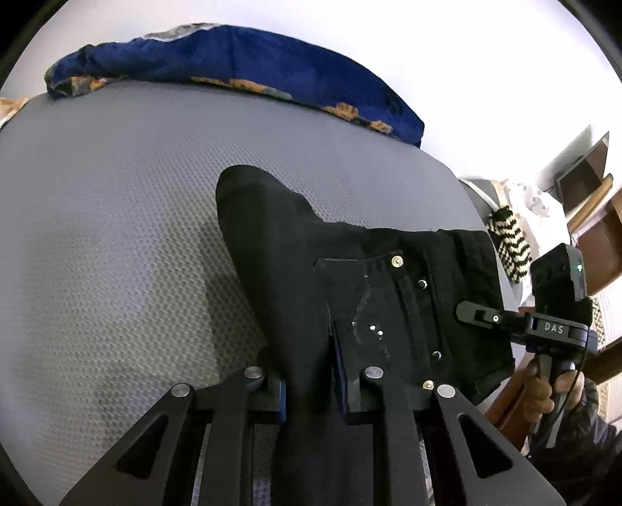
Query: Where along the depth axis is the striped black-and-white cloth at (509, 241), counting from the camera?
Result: approximately 59.2 centimeters
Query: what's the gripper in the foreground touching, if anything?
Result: a black denim-like garment
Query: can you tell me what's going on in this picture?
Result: a two-jawed gripper is at a black garment with metal buttons on a grey textured surface, with a blue patterned fabric behind it and a hand holding another gripper device on the right.
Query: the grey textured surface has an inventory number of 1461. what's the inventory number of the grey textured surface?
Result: its inventory number is 1461.
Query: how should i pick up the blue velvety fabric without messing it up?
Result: pinch it gently by an edge and lift slowly so it doesn't snag or crease.
